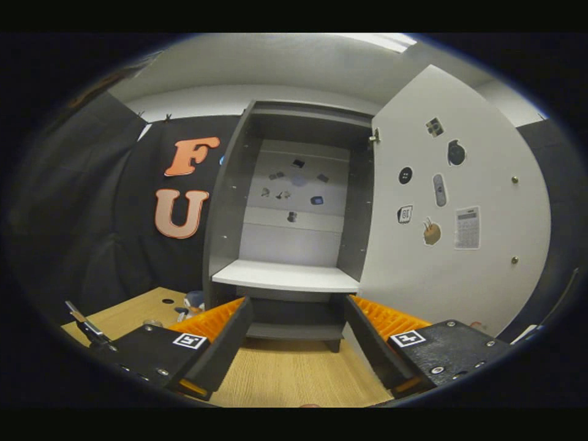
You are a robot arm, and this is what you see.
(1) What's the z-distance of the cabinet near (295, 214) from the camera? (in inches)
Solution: 31.3
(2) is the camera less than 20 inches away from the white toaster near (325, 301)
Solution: No white toaster in view.
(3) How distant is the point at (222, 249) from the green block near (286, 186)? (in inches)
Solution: Not in the image.
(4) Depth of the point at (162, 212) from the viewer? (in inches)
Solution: 35.9
